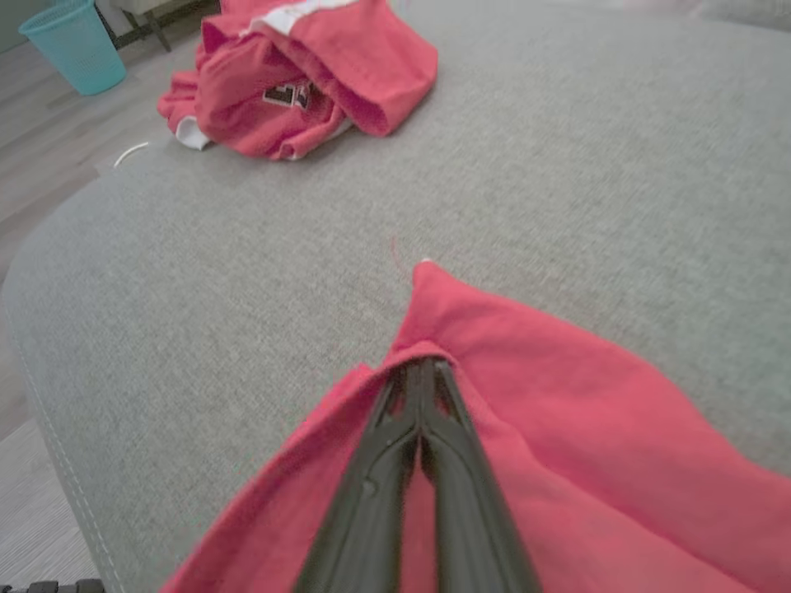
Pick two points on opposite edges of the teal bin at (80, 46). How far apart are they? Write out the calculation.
Real size ~ 20.9 cm
Edge pixels: (50, 62), (107, 33)
Apparent size = sqrt((107 - 50)**2 + (62 - 33)**2) = 64 px
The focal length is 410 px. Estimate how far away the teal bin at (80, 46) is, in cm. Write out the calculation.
Distance from the camera = focal length * real size / apparent size = 410 * 20.9 / 64 = 133.9 cm
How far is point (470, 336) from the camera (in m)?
0.109
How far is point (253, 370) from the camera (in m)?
0.162
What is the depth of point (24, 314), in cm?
24.2
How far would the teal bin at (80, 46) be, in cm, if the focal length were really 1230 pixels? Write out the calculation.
Distance from the camera = focal length * real size / apparent size = 1230 * 20.9 / 64 = 401.7 cm
